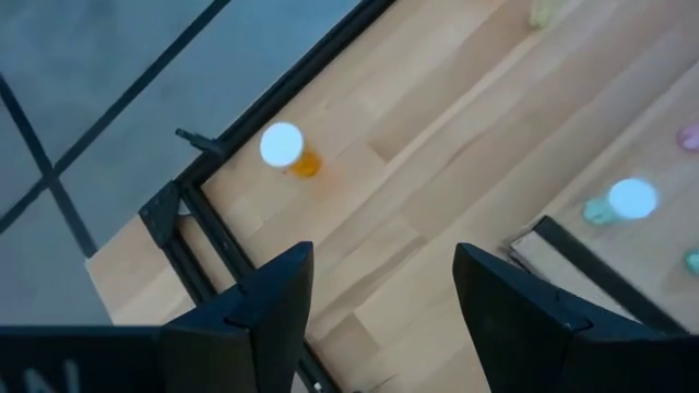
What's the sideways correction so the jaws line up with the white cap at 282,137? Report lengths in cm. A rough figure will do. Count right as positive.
-8
